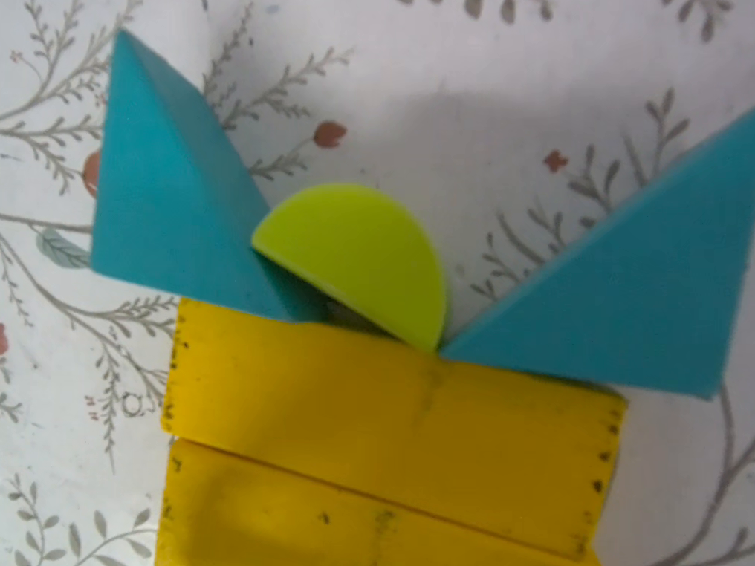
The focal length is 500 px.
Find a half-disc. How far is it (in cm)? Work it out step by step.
Position in the image: (363, 264)
Edges: (285, 201), (447, 301)
Span in pixels = √((447 − 285)² + (301 − 201)²) = 190 px
True span ≈ 3.2 cm
Distance from the camera = focal length × true span / span in pixels = 500 × 3.2 / 190 = 8.4 cm
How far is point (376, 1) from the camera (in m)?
0.106
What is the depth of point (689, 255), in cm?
7.4
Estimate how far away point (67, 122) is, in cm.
12.6
